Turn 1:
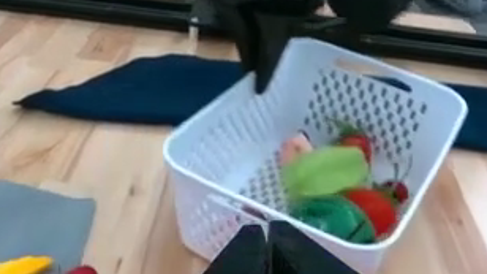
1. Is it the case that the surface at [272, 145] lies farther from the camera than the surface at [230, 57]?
No.
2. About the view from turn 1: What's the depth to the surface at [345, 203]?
34.0 cm.
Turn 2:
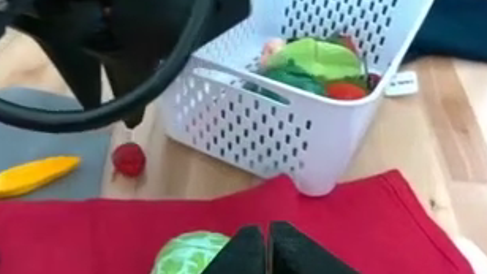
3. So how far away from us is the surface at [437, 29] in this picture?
50.9 cm.
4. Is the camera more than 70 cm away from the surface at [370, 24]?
No.
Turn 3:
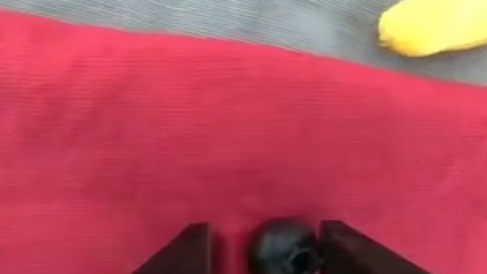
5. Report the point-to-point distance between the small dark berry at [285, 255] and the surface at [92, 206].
3.9 cm.
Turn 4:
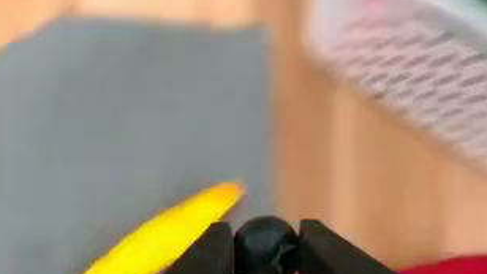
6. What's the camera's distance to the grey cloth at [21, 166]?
18.8 cm.
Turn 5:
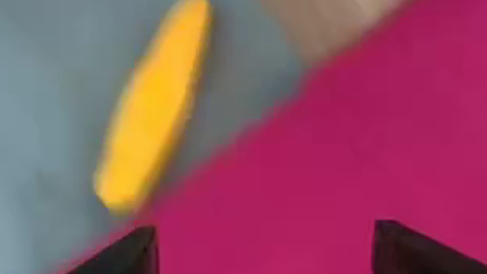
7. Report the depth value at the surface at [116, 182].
14.0 cm.
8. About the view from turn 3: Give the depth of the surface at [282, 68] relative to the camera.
10.8 cm.
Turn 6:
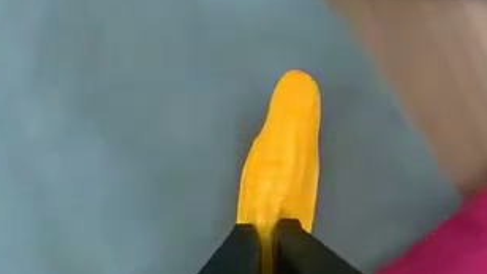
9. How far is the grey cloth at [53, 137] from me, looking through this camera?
12.5 cm.
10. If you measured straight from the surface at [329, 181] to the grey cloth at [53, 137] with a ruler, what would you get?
6.9 cm.
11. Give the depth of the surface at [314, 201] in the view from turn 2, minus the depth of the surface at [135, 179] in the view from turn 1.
-8.5 cm.
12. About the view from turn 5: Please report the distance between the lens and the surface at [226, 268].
14.6 cm.
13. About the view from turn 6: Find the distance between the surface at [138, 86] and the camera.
12.7 cm.
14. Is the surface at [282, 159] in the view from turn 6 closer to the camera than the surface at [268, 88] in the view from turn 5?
Yes.
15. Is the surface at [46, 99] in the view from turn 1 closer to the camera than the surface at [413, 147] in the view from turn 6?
No.
